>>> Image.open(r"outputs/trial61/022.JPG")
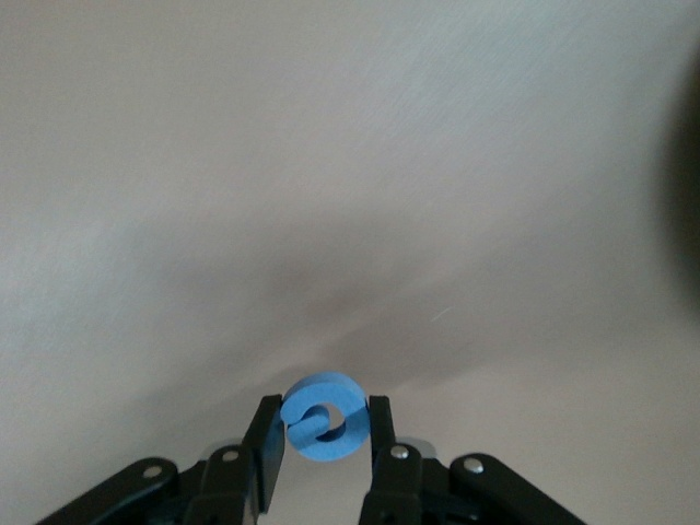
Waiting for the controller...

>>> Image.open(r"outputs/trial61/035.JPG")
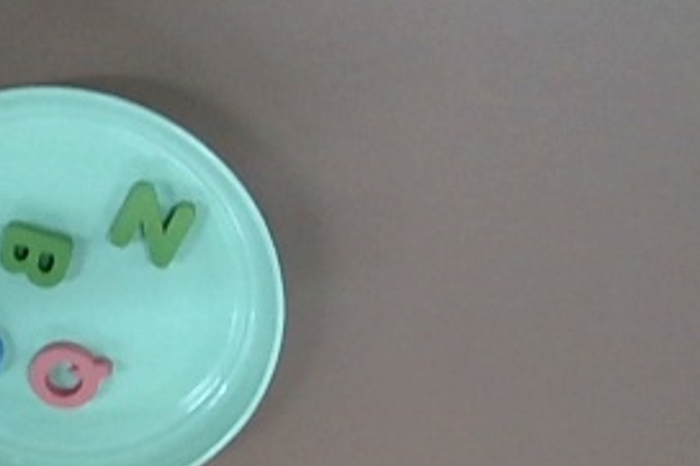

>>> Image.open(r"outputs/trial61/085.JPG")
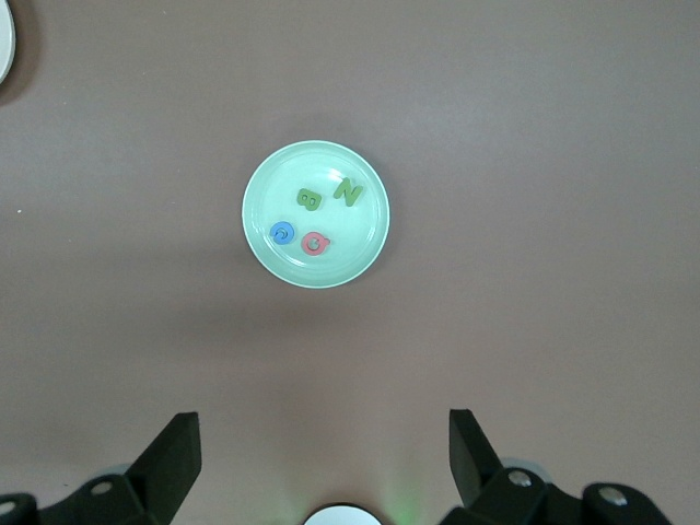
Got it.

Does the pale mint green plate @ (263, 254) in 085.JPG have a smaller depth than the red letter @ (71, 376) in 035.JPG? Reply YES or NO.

NO

